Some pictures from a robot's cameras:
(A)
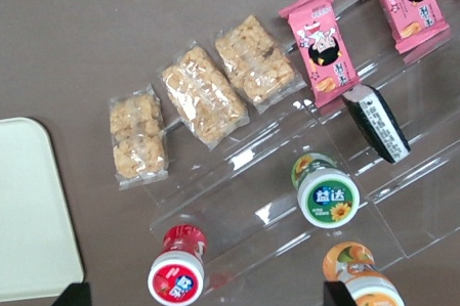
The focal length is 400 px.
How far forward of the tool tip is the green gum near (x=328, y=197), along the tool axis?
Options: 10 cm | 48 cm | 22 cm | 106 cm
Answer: 22 cm
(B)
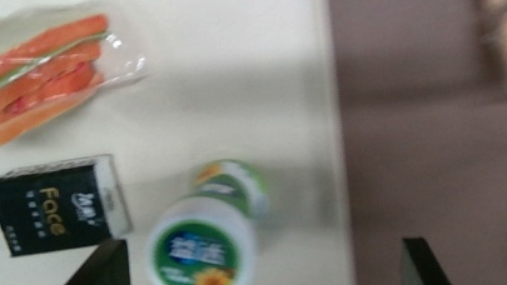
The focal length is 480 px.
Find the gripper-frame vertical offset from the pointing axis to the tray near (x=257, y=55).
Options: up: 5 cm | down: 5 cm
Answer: up: 5 cm
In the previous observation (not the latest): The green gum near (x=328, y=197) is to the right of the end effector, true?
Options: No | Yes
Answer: Yes
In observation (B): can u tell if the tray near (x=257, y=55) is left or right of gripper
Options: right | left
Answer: left
